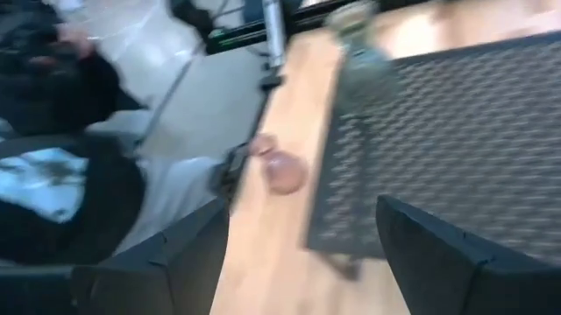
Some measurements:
Pixel (486, 17) lies at roughly 46.7 cm from the camera.
From pixel (451, 105) to pixel (364, 196) it is 11.6 cm.
In this image, the depth of pixel (451, 105) is roughly 25.4 cm.
The straight-line distance between pixel (252, 80) and pixel (131, 229) is 156.4 cm.
The photo places pixel (252, 80) at a depth of 213.2 cm.
The distance from the camera to pixel (131, 229) comes out to 80.1 cm.
Between pixel (364, 196) and pixel (499, 259), the greater distance from the camera belongs to pixel (364, 196).
Pixel (383, 38) is at a depth of 54.5 cm.
